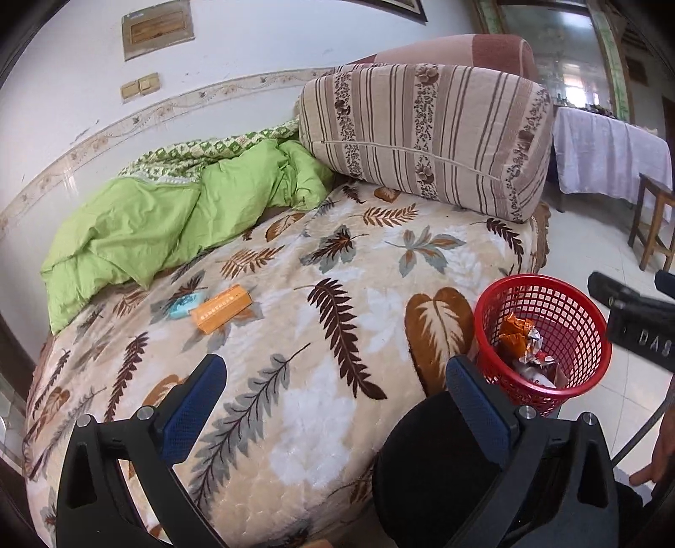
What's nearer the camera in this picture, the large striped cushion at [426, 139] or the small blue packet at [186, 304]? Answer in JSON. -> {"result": "small blue packet"}
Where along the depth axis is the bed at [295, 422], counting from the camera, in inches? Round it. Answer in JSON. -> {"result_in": 9}
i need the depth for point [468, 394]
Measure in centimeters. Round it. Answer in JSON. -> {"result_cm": 9}
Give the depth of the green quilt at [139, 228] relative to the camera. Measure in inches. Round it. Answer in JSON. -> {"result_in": 22}
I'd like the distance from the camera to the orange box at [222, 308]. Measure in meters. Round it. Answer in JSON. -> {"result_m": 0.39}
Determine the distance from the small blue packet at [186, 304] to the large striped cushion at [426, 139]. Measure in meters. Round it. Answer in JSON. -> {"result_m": 0.63}
